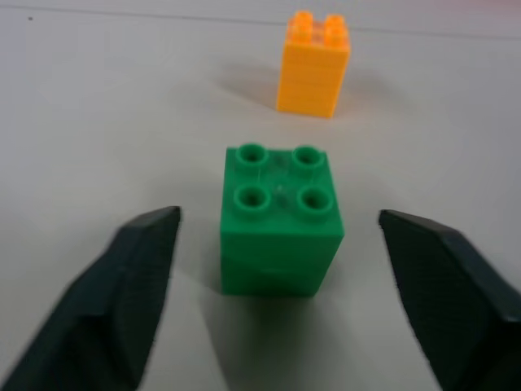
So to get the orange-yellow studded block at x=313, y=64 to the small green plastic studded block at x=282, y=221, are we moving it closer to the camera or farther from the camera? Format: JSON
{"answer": "closer"}
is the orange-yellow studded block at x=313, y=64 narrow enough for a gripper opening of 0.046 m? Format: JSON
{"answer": true}
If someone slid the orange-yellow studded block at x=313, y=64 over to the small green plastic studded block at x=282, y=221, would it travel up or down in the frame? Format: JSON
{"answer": "down"}
